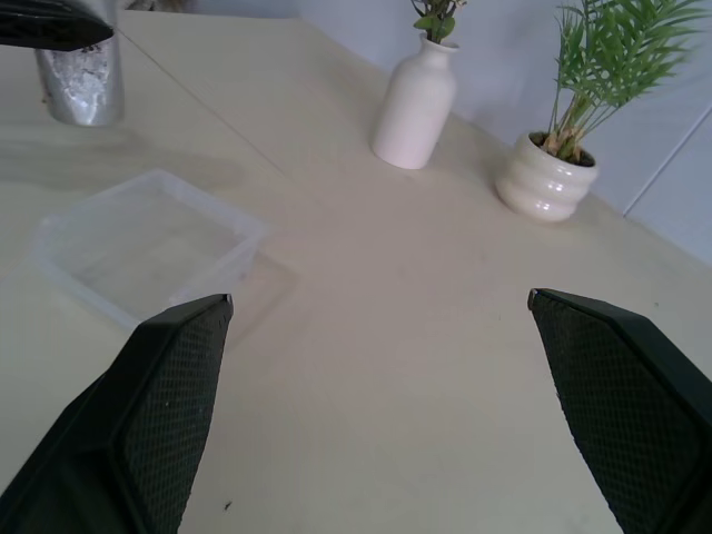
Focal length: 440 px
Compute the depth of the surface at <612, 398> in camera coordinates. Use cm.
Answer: 7.3
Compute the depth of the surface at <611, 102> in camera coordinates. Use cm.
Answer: 47.3
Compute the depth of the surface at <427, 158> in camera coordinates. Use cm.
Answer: 56.8
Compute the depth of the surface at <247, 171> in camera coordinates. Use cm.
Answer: 44.5
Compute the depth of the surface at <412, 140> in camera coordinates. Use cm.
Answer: 53.9
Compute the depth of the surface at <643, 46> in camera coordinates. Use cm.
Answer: 44.0
